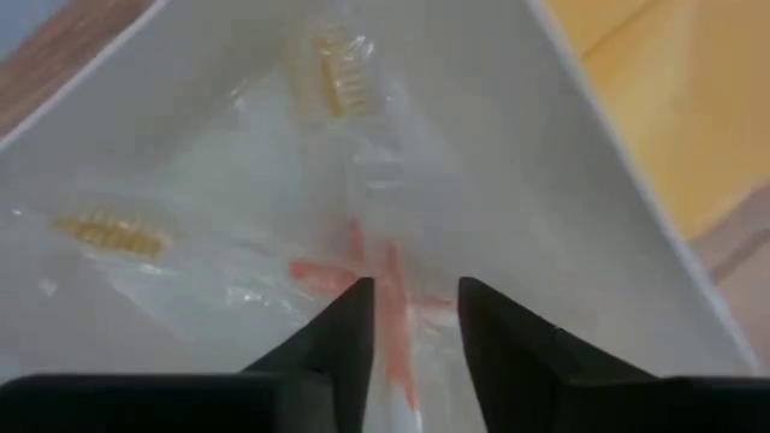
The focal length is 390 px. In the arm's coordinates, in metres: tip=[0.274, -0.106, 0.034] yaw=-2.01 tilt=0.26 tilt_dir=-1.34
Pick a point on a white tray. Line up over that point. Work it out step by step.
White tray: at (566, 143)
Going straight down, the gripper lands at: (394, 252)
Offset right in the picture ≈ 0.069 m
Offset up in the picture ≈ 0.040 m
Picture right, in the arm's axes = (cos(yaw), sin(yaw)) = (cos(-2.01), sin(-2.01)) = (-0.425, -0.905)
Picture up, in the arm's axes = (-sin(yaw), cos(yaw)) = (0.905, -0.425)
Move = offset right × picture right + offset up × picture up = 0.069 × (-0.425, -0.905) + 0.040 × (0.905, -0.425) = (0.007, -0.079) m
Target = tip + move = (0.274, -0.106) + (0.007, -0.079) = (0.281, -0.185) m
Length of the move = √(0.007² + (-0.079)²) = 0.079 m
Lined up to begin with (within 0.02 m)? 0.079 ≥ 0.02, so no
